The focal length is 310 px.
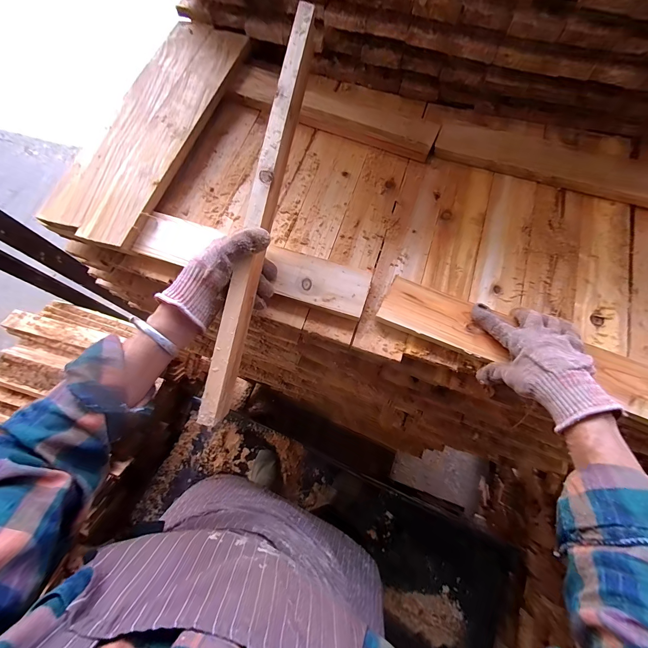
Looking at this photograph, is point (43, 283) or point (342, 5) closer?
point (342, 5)

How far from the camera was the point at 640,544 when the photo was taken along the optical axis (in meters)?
0.238

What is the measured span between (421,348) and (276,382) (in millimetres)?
649

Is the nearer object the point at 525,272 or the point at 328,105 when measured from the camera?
the point at 525,272

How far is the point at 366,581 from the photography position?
540mm

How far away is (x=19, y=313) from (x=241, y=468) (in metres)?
0.947

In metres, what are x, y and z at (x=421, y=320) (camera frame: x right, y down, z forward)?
(0.134, -0.004, 0.429)

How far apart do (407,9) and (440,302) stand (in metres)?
0.464

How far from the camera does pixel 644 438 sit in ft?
1.462

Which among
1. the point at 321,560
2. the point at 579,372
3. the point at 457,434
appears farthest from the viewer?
the point at 457,434

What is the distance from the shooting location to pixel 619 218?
0.498 meters

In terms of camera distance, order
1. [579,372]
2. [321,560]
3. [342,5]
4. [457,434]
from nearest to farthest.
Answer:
[579,372], [321,560], [342,5], [457,434]

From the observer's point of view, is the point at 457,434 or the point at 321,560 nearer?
the point at 321,560

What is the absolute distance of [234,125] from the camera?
555mm

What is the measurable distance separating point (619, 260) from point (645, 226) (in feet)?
0.255

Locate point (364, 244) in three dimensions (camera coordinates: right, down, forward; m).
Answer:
(0.065, -0.126, 0.494)

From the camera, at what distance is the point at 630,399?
392 mm

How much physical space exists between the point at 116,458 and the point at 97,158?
0.970 metres

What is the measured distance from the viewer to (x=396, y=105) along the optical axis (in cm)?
58.0

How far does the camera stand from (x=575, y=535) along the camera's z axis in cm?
26.9

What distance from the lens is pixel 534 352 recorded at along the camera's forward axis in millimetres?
352

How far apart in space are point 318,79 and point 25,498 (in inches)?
28.55

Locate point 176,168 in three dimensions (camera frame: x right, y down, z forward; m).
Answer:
(-0.236, -0.249, 0.497)
